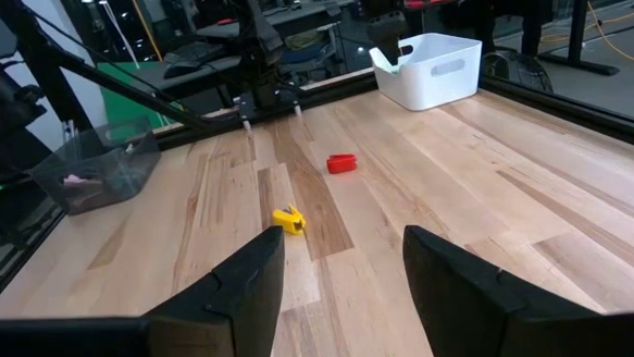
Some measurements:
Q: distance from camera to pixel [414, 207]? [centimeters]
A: 36.8 centimeters from the camera.
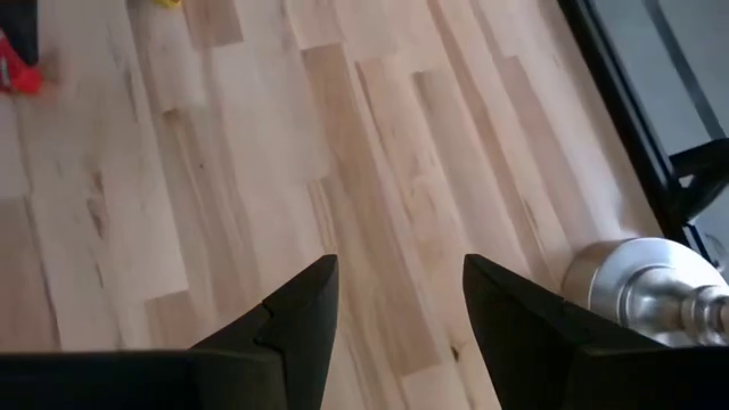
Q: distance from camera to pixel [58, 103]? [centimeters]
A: 28.6 centimeters from the camera.
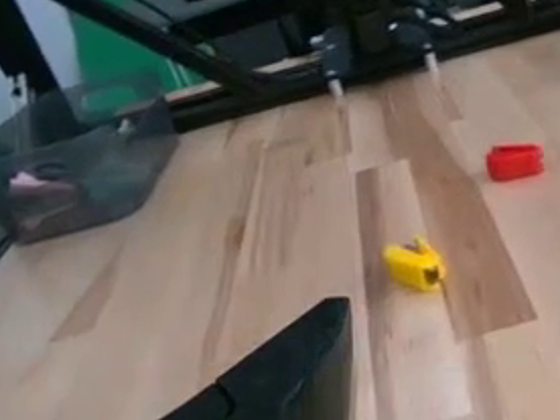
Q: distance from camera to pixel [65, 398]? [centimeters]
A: 40.5 centimeters from the camera.
